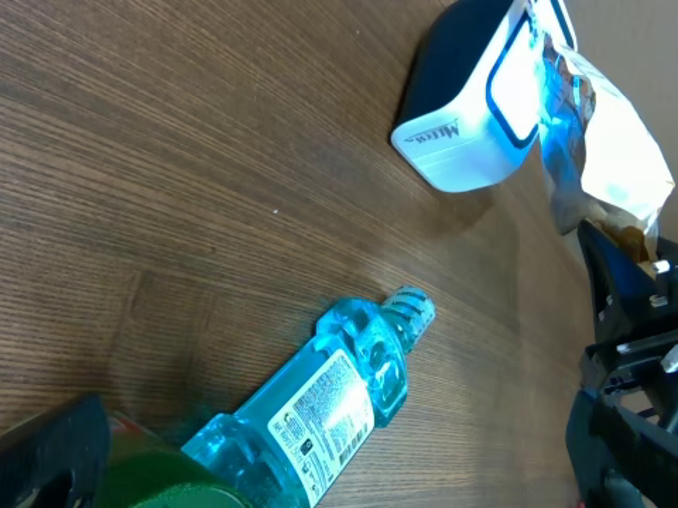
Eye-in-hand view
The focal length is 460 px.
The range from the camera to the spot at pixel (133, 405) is 189 millimeters.
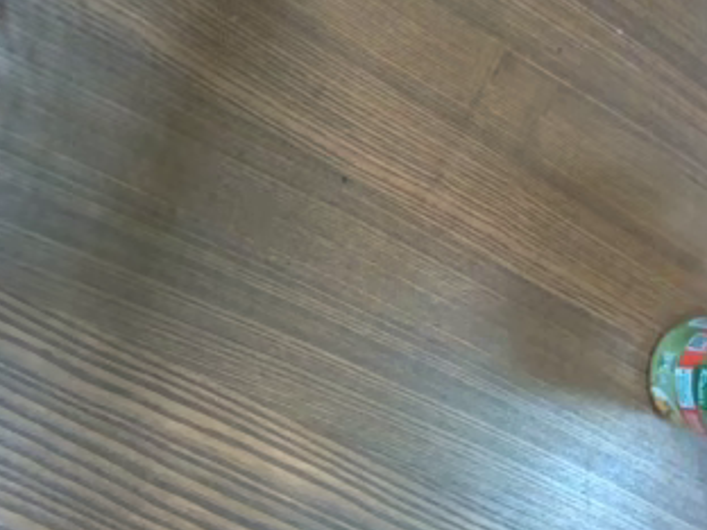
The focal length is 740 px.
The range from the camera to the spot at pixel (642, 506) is 427 millimeters.
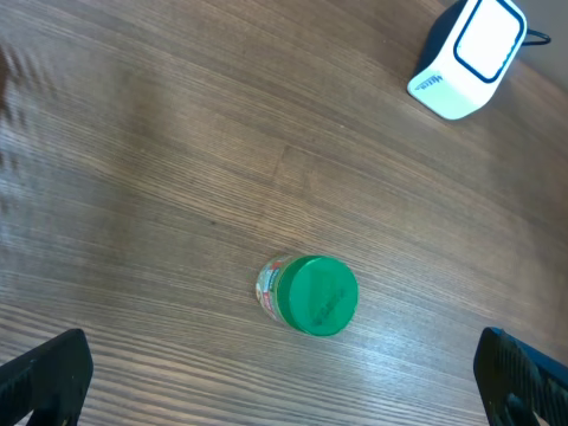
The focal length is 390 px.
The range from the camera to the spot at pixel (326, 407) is 398 millimeters.
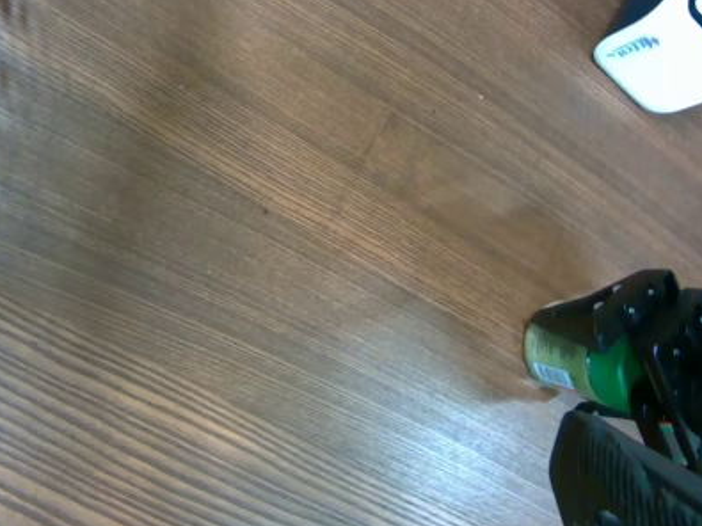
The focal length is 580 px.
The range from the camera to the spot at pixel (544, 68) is 454 millimeters.
